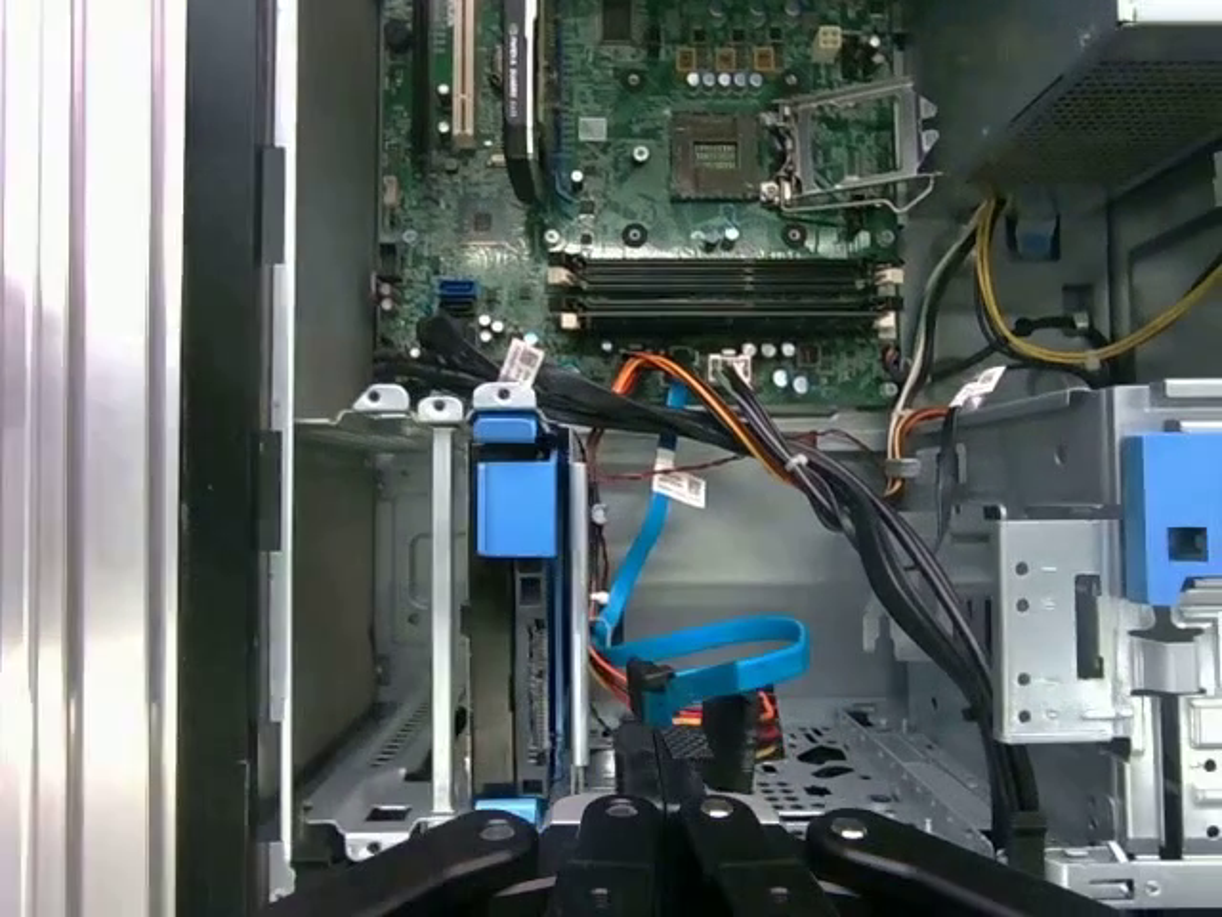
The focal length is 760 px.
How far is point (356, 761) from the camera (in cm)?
25.8
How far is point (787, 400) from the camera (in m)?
0.353
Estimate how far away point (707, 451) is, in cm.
31.6
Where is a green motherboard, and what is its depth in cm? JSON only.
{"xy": [659, 234], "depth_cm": 35.5}
